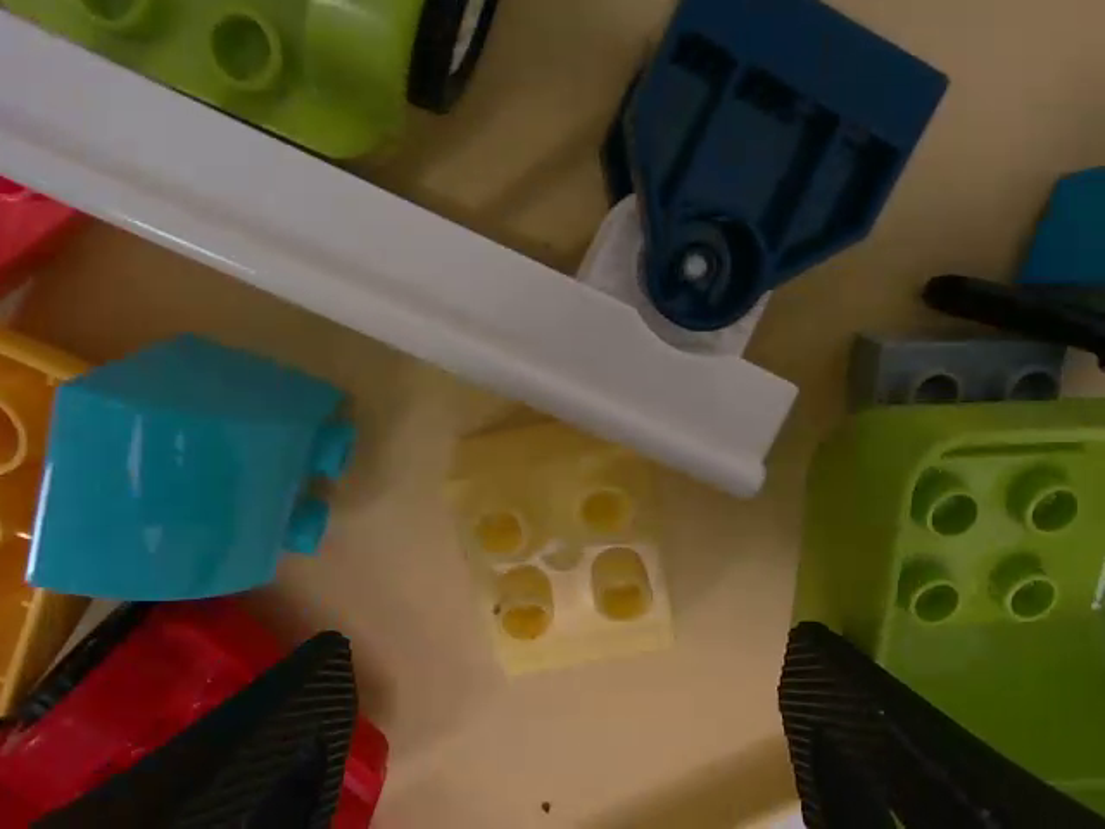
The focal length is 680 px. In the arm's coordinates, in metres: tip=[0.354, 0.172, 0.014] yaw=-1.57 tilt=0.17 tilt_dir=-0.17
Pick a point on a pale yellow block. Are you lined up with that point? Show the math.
Pale yellow block: at (561, 543)
Going straight down, the gripper lands at: (565, 578)
Offset right in the image ≈ -0.001 m
Offset up in the image ≈ 0.006 m
Image right, in the arm's axes = (cos(yaw), sin(yaw)) = (cos(-1.57), sin(-1.57)) = (0.001, -1.000)
Image up, in the arm's axes = (-sin(yaw), cos(yaw)) = (1.000, 0.001)
Move = offset right * image right + offset up * image up = -0.001 * (0.001, -1.000) + 0.006 * (1.000, 0.001) = (0.006, 0.001) m
Goal = tip + move = (0.354, 0.172) + (0.006, 0.001) = (0.360, 0.173) m
Distance to move = sqrt(0.006^2 + 0.001^2) = 0.006 m
Lined up (within 0.02 m)? 0.006 < 0.02, so yes
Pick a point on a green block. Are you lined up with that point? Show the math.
Green block: at (986, 569)
Going straight down, the gripper lands at: (565, 578)
Offset right in the image ≈ 0.055 m
Offset up in the image ≈ 0.015 m
Image right, in the arm's axes = (cos(yaw), sin(yaw)) = (cos(-1.57), sin(-1.57)) = (0.001, -1.000)
Image up, in the arm's axes = (-sin(yaw), cos(yaw)) = (1.000, 0.001)
Move = offset right * image right + offset up * image up = 0.055 * (0.001, -1.000) + 0.015 * (1.000, 0.001) = (0.015, -0.055) m
Goal = tip + move = (0.354, 0.172) + (0.015, -0.055) = (0.369, 0.117) m
Distance to move = sqrt(0.015^2 + (-0.055)^2) = 0.057 m
Lined up (within 0.02 m)? 0.057 >= 0.02, so no
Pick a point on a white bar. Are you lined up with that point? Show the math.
White bar: at (396, 311)
Going straight down, the gripper lands at: (565, 578)
Offset right in the image ≈ -0.020 m
Offset up in the image ≈ 0.050 m
Image right, in the arm's axes = (cos(yaw), sin(yaw)) = (cos(-1.57), sin(-1.57)) = (0.001, -1.000)
Image up, in the arm's axes = (-sin(yaw), cos(yaw)) = (1.000, 0.001)
Move = offset right * image right + offset up * image up = -0.020 * (0.001, -1.000) + 0.050 * (1.000, 0.001) = (0.050, 0.020) m
Goal = tip + move = (0.354, 0.172) + (0.050, 0.020) = (0.404, 0.192) m
Distance to move = sqrt(0.050^2 + 0.020^2) = 0.054 m
Lined up (within 0.02 m)? 0.054 >= 0.02, so no
